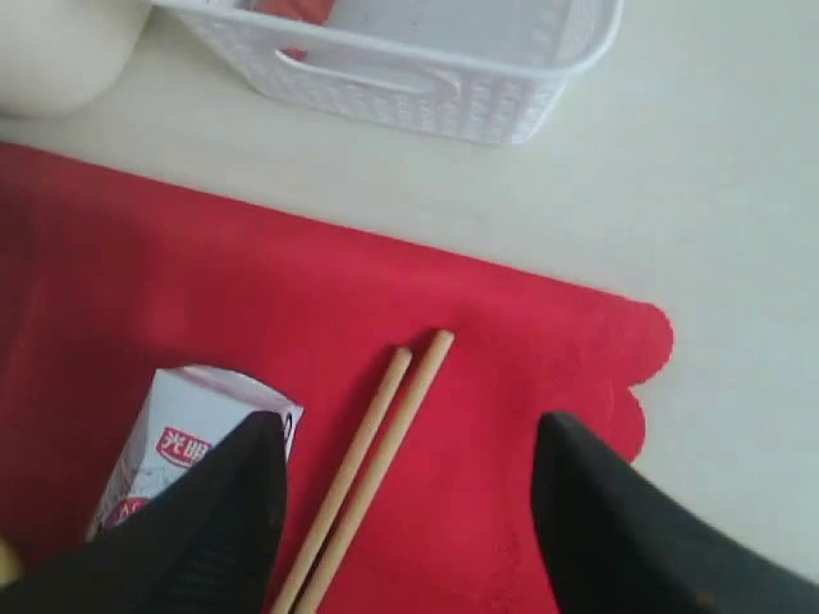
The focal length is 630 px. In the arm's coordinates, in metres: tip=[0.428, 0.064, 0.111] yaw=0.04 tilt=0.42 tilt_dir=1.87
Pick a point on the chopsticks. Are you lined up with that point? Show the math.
Chopsticks: at (378, 461)
Going straight down, the gripper lands at: (440, 386)
Offset right in the image: about -0.023 m
Offset up in the image: about -0.028 m
Image right, in the arm's axes = (cos(yaw), sin(yaw)) = (cos(0.04), sin(0.04)) = (0.999, 0.040)
Image up, in the arm's axes = (-sin(yaw), cos(yaw)) = (-0.040, 0.999)
Move = offset right * image right + offset up * image up = -0.023 * (0.999, 0.040) + (-0.028) * (-0.040, 0.999) = (-0.022, -0.029) m
Goal = tip + move = (0.428, 0.064) + (-0.022, -0.029) = (0.406, 0.035) m
Distance to move = sqrt((-0.022)^2 + (-0.029)^2) = 0.036 m
Lined up (within 0.02 m)? 0.036 >= 0.02, so no
